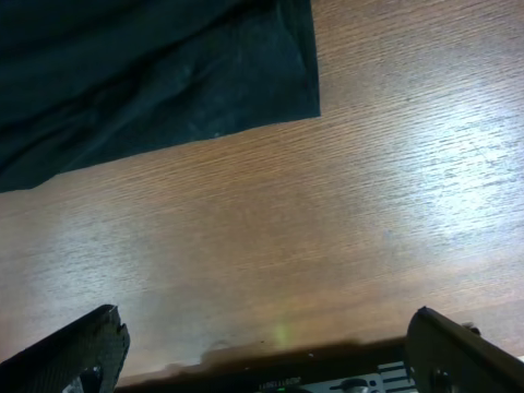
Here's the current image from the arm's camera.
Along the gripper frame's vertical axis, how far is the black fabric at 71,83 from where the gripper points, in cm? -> Up: 4.4 centimetres.
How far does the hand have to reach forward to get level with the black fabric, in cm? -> 15.5 centimetres.
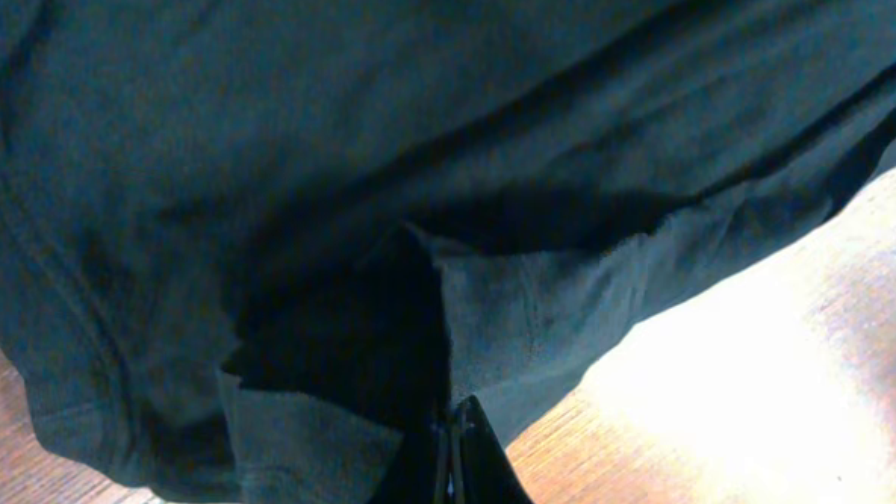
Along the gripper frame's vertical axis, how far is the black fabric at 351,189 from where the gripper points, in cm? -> Up: 1.7 centimetres.
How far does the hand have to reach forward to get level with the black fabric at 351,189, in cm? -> 8.5 centimetres.
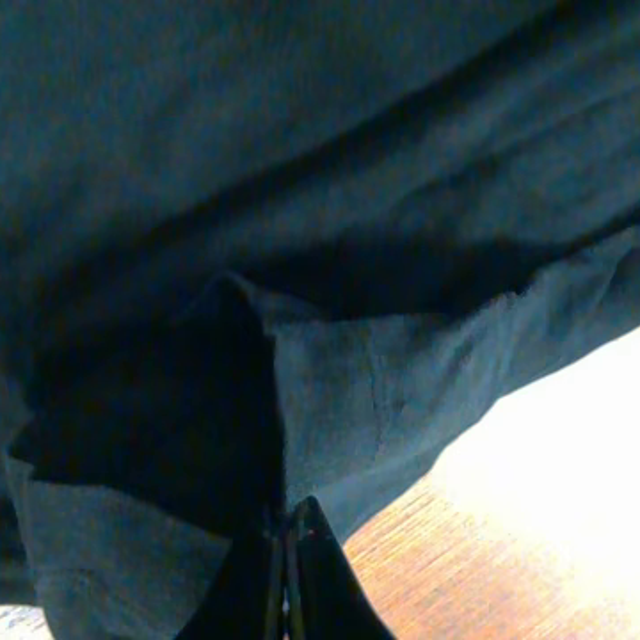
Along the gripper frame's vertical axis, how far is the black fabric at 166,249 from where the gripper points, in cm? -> Up: 1.9 centimetres.
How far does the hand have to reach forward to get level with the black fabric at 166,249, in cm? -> 8.4 centimetres.
